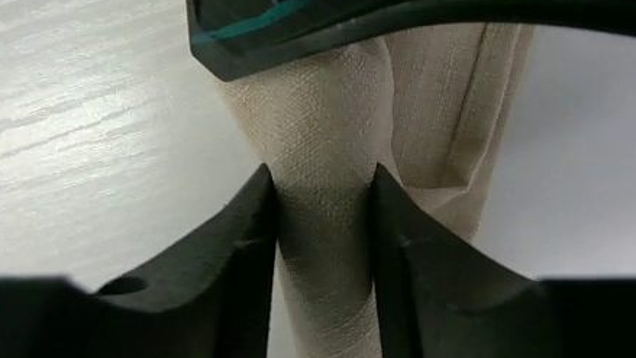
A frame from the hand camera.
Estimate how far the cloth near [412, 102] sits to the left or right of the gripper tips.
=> That's 2.6 cm right.
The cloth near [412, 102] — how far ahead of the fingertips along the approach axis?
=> 2.4 cm in the pointing direction.
